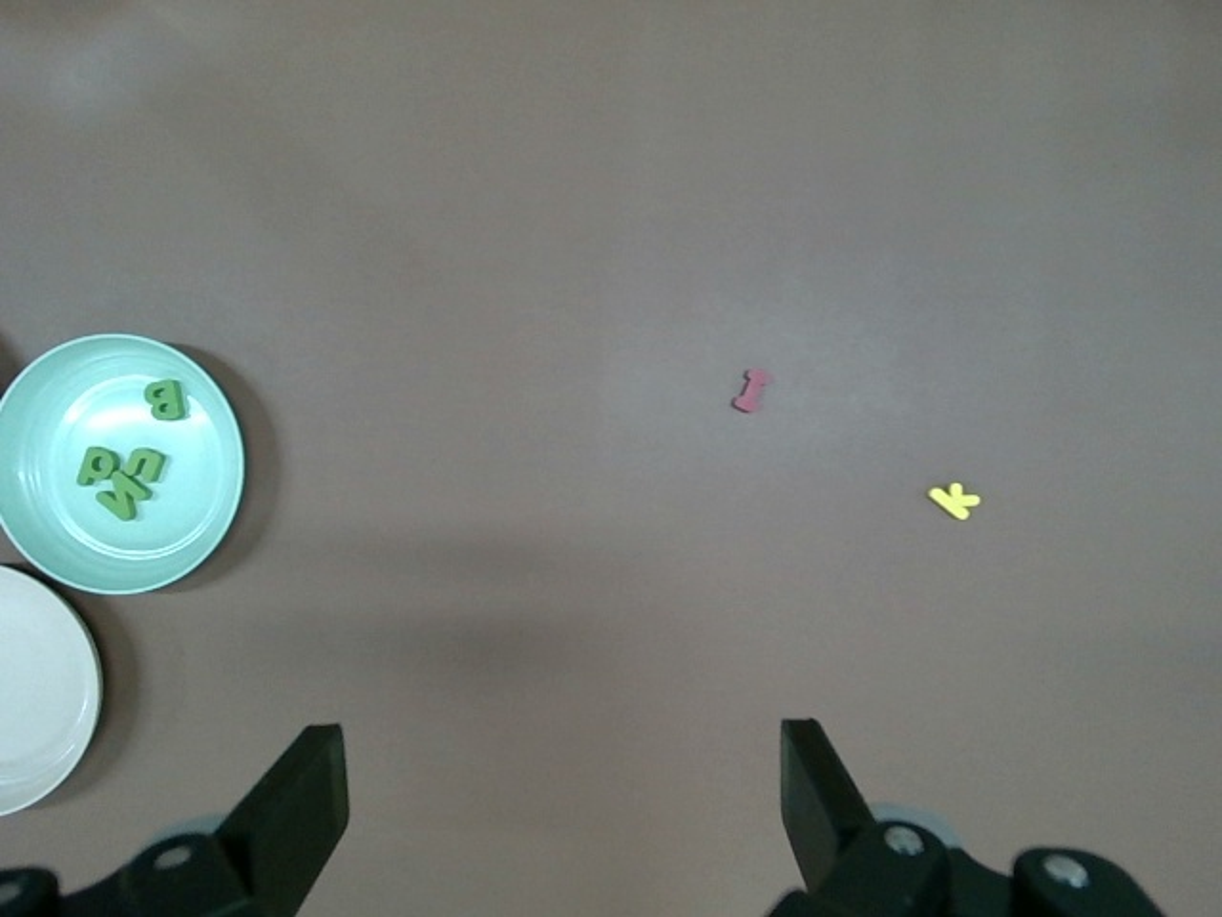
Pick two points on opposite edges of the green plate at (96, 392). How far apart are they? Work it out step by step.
Real span ≈ 19.7 cm
Opposite edges: (122, 335), (122, 593)
Apparent span = 593 − 335 = 258 px
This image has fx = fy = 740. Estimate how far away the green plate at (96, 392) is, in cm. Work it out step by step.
Depth = focal length × real span / apparent span = 740 × 19.7 / 258 = 56.5 cm
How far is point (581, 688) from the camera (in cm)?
57.6
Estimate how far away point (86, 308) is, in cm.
58.0
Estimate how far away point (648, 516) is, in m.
0.573
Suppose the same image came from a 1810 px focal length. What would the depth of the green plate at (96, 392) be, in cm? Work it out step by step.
Depth = focal length × real span / apparent span = 1810 × 19.7 / 258 = 138.2 cm
